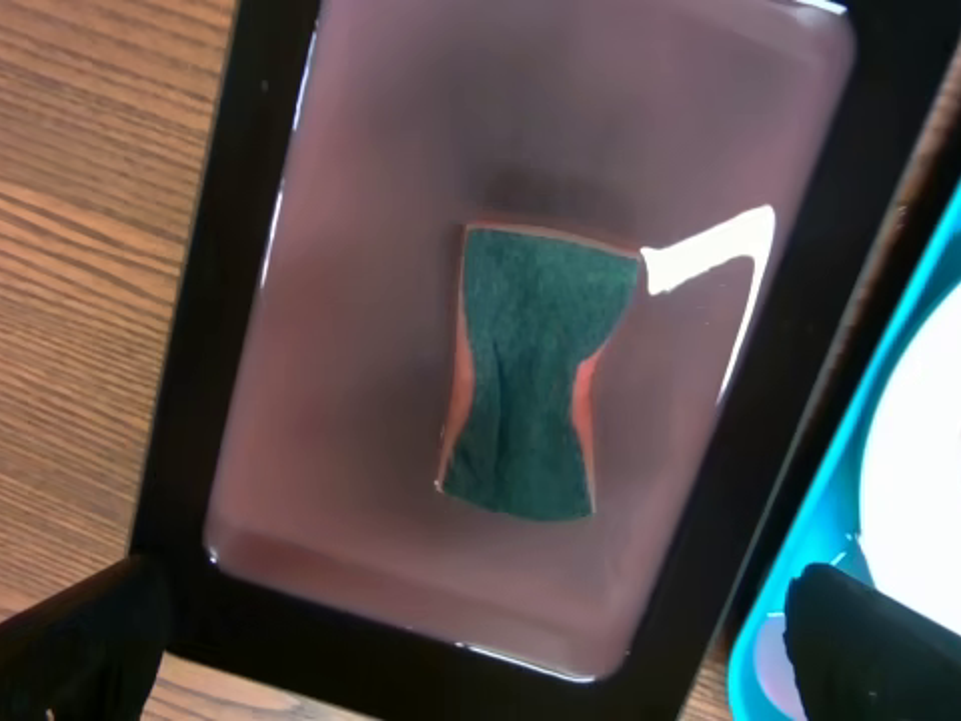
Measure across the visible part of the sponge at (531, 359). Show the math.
Actual size ≈ 9.1 cm
Edge pixels: (502, 512), (556, 233)
Apparent size = sqrt((556 - 502)^2 + (512 - 233)^2) = 284 px
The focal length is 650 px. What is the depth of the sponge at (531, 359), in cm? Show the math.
Depth = focal length * actual size / apparent size = 650 * 9.1 / 284 = 20.8 cm
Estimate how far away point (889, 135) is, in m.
0.208
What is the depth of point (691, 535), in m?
0.238
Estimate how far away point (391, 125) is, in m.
0.220
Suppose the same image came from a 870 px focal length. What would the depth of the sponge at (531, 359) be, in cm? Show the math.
Depth = focal length * actual size / apparent size = 870 * 9.1 / 284 = 27.9 cm
